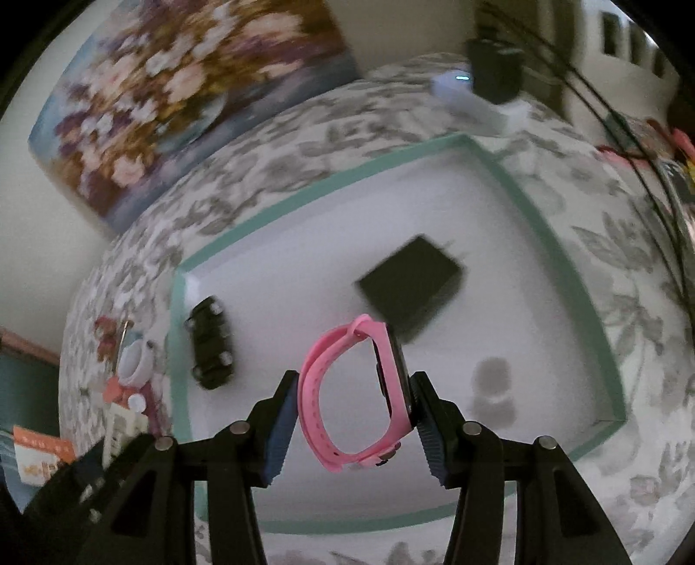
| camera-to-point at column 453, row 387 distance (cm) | 14.1 |
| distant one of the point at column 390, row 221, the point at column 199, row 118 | point at column 199, row 118 |
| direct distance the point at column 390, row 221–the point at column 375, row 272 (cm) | 6.5 |
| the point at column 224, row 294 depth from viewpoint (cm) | 22.4 |
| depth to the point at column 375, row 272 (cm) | 14.8 |
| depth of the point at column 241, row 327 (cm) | 20.5 |
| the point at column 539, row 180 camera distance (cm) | 16.6 |
